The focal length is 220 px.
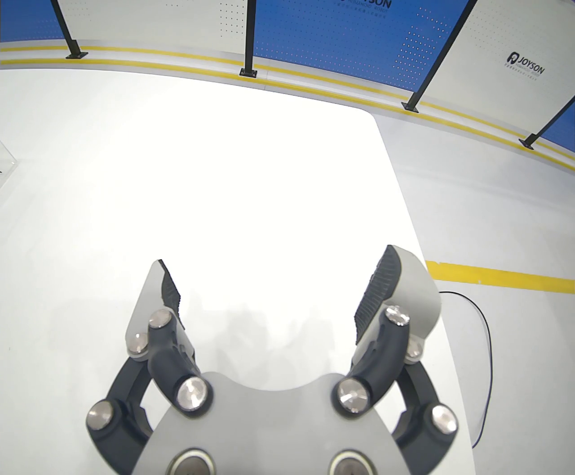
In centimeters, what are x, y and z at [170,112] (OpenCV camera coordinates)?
(-17.7, -19.1, 33.6)

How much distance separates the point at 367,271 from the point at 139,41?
6.927 ft

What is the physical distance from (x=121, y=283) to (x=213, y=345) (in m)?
0.098

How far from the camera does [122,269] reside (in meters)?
0.193

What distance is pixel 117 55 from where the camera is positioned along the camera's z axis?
4.681 ft

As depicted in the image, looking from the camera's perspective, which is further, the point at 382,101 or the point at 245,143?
the point at 382,101

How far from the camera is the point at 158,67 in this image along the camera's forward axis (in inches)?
55.52

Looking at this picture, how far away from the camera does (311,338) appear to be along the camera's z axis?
0.183 m

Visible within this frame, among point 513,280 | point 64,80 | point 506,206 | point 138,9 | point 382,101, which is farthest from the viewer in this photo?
point 382,101

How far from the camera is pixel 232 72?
4.745 feet

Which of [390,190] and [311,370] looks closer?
[311,370]

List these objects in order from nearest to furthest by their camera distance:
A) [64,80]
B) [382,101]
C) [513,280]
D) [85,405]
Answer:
1. [85,405]
2. [64,80]
3. [513,280]
4. [382,101]

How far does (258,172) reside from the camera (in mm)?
288

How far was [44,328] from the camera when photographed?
0.157 meters

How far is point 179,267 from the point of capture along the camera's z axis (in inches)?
7.94

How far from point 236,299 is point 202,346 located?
0.143ft

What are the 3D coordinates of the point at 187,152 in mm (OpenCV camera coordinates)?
(-127, -108, 291)

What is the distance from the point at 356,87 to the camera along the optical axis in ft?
5.805

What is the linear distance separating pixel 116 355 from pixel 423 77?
2.420m

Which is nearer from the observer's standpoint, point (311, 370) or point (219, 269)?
point (311, 370)

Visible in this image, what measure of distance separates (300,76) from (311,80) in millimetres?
88

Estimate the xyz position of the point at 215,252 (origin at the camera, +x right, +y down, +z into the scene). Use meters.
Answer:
(-0.066, 0.020, 0.215)

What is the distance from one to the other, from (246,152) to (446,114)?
8.268 ft
